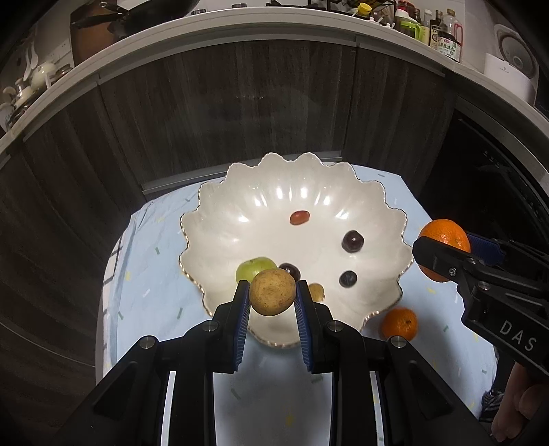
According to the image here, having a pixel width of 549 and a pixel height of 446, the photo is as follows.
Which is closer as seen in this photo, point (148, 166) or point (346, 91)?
point (346, 91)

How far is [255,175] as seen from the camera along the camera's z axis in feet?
1.049

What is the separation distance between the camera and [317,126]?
0.478 m

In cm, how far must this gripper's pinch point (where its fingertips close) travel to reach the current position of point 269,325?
9.4

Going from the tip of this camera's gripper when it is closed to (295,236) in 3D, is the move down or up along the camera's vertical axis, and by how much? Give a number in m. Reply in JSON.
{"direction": "up", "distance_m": 0.031}

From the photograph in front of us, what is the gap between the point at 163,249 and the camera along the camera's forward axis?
0.293m

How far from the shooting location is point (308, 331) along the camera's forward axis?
0.257ft

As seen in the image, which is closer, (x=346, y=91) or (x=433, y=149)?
(x=346, y=91)

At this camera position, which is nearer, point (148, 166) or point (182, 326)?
point (182, 326)

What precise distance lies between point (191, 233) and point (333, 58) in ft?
1.526

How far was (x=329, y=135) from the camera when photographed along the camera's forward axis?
0.502 metres

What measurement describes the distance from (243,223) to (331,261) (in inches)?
5.42

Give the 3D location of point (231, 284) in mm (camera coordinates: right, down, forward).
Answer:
(-48, 61, 244)

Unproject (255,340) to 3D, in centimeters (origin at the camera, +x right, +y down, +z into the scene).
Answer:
(-1.8, 12.1, 21.6)

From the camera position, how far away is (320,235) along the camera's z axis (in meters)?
0.299

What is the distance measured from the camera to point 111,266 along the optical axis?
0.911 ft

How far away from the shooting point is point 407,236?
292 millimetres

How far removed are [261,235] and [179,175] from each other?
1.117ft

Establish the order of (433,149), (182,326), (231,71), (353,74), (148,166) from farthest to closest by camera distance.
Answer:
(433,149), (148,166), (353,74), (231,71), (182,326)

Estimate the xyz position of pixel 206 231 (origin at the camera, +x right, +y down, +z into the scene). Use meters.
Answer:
(-0.085, -0.003, 0.265)

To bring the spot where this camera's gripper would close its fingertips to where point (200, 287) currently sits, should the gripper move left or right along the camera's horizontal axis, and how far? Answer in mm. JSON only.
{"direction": "left", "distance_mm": 70}

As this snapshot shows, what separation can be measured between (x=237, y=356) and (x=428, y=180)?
2.869 feet

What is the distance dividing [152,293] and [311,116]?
0.496 m

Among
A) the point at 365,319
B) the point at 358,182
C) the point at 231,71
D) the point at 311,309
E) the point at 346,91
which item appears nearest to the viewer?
the point at 311,309

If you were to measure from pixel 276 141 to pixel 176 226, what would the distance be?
32.4 centimetres

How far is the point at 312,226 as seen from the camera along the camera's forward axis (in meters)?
0.310

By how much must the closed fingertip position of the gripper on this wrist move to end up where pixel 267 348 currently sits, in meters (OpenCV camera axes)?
(-0.005, 0.093, 0.079)
